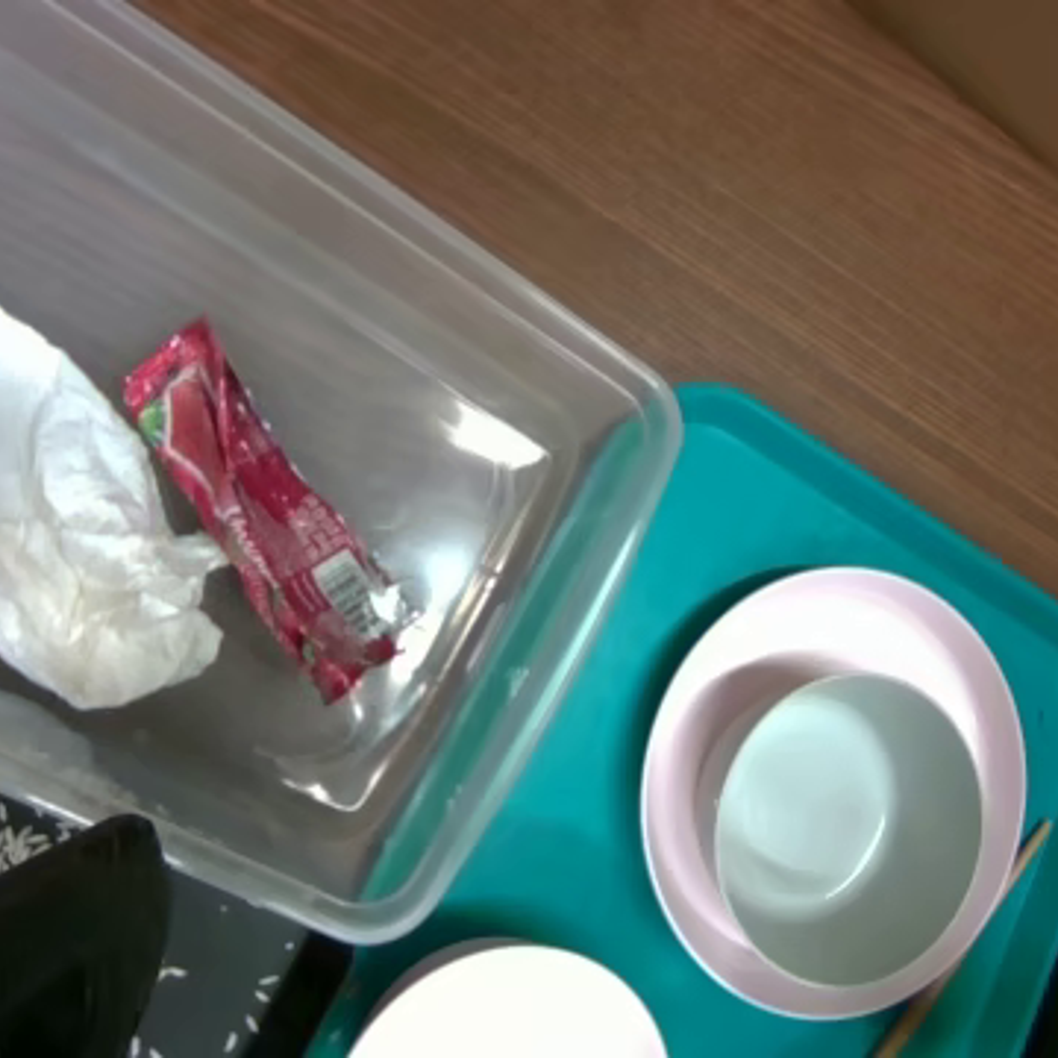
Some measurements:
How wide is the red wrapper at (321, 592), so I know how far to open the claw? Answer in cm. approximately 3.5 cm
